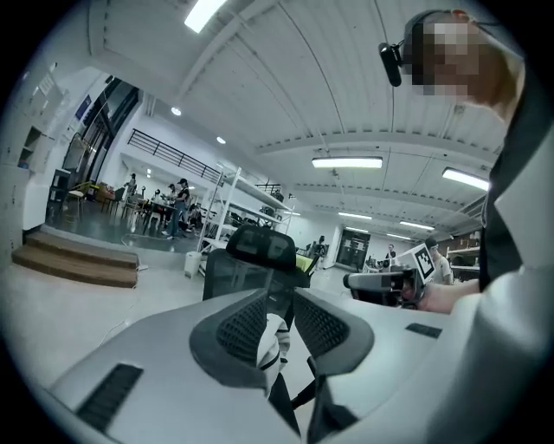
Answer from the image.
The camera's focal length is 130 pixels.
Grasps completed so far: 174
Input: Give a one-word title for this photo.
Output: Workshop
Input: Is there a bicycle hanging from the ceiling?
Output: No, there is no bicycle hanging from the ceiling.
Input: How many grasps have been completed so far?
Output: So far, 174 grasps have been completed.
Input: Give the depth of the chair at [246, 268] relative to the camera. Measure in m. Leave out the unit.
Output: 0.62
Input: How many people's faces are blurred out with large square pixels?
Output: Just one
